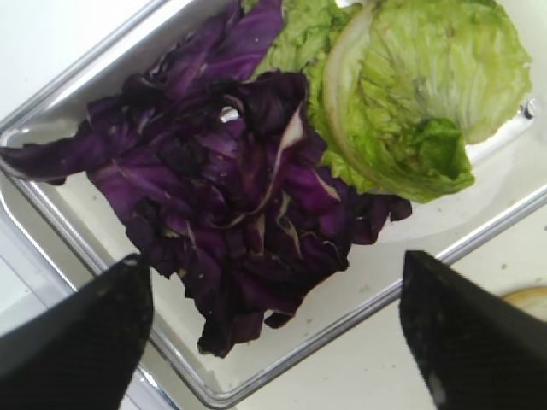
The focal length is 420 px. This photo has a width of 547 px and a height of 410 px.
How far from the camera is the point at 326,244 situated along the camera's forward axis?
18.7 cm

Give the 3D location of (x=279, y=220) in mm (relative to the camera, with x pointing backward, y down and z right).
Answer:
(-190, 16, 2)

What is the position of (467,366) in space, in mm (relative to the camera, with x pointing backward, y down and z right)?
(-85, 37, 39)

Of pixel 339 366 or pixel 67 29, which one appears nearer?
pixel 67 29

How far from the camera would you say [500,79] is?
0.555ft

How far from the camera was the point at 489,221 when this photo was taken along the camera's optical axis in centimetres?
20.0

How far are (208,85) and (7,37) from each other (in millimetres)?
96

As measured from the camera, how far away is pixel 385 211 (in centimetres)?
18.9

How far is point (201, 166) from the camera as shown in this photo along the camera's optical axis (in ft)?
0.608

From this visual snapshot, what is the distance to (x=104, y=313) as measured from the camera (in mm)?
92

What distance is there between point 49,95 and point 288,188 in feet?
0.326

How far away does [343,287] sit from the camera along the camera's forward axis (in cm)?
20.6

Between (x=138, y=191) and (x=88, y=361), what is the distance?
0.328 ft

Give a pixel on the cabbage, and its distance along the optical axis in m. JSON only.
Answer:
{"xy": [232, 214], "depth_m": 0.180}

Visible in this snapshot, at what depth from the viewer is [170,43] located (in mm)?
168

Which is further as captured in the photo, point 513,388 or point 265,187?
point 265,187

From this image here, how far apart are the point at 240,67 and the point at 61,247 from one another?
11.4 cm

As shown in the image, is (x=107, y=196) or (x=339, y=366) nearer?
(x=107, y=196)
